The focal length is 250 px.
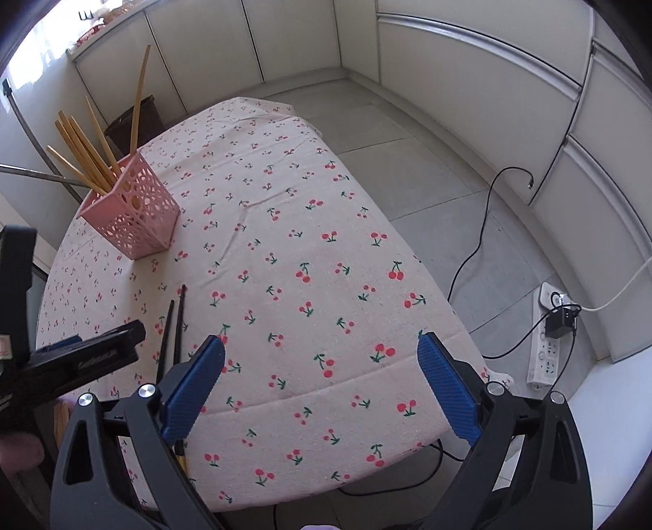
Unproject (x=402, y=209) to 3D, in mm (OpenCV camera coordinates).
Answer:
(189, -141, 556)

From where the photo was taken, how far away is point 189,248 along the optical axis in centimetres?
24.0

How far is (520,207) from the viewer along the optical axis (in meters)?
0.468

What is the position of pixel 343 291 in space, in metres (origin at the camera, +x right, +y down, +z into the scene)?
(0.017, 0.017, 0.194)

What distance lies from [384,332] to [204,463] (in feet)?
0.578

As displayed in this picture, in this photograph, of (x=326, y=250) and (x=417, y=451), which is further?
(x=326, y=250)

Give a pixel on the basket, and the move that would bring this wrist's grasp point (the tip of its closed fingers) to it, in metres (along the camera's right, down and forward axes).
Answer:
[134,216], offset (-0.183, -0.088, 0.061)

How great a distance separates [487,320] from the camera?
0.402m

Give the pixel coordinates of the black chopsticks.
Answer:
(179, 322)

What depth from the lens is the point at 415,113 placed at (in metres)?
0.718

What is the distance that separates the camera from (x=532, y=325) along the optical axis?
1.226 ft

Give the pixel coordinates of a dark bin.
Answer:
(126, 122)

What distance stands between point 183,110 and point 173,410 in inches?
51.43

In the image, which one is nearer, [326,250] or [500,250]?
[326,250]

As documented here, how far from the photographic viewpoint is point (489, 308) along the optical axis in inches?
16.23

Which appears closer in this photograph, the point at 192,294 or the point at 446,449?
the point at 192,294

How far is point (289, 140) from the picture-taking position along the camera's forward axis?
1.028 ft

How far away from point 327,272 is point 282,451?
14.4cm

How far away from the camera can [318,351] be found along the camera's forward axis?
0.570 ft

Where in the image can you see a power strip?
[548,342]

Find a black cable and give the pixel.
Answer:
(481, 236)

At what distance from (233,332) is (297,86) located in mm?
1278
